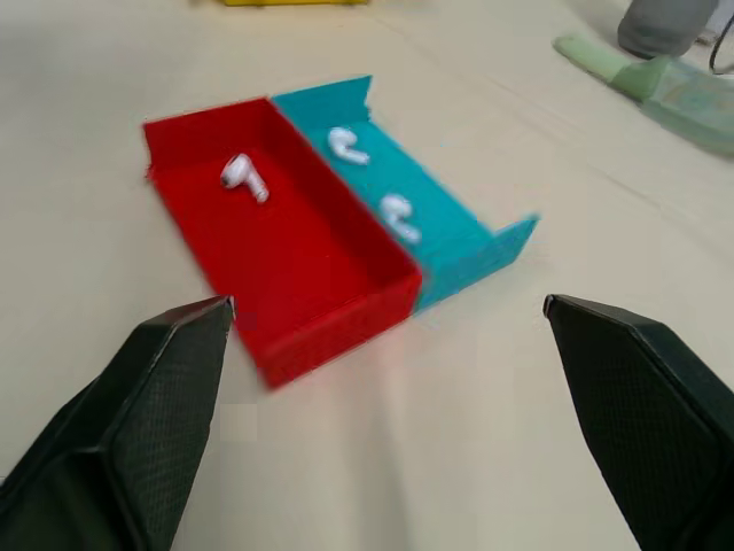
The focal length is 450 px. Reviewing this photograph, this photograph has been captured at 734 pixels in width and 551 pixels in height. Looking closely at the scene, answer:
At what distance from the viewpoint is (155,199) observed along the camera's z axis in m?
0.247

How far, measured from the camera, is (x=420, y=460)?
181 millimetres

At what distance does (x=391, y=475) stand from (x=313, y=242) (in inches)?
4.76

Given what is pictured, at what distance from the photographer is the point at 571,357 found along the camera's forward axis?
92mm

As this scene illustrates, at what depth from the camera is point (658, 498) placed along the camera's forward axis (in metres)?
0.065

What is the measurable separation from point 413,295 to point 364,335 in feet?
0.093

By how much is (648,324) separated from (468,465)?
0.126m

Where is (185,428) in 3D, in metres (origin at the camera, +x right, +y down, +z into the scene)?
(-0.029, 0.025, 0.073)

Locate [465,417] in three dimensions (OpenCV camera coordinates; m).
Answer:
(0.044, 0.061, 0.194)

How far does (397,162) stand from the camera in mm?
299

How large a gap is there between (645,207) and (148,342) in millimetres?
343

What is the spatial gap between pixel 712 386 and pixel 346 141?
10.34 inches

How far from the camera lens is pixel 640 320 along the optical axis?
7.7cm

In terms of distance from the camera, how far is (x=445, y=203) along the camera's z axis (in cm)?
27.9

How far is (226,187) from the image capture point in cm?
25.8

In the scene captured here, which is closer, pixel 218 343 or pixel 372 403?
pixel 218 343

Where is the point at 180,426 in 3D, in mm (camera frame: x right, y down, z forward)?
(-29, 24, 72)

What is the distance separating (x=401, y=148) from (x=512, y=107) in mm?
128

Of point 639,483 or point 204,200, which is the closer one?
point 639,483

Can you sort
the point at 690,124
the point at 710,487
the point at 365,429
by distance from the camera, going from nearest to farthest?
the point at 710,487 → the point at 365,429 → the point at 690,124

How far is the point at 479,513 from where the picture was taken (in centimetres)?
16.9

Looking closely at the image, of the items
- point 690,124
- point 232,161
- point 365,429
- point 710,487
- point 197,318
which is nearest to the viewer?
point 710,487

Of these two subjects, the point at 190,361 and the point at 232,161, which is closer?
the point at 190,361
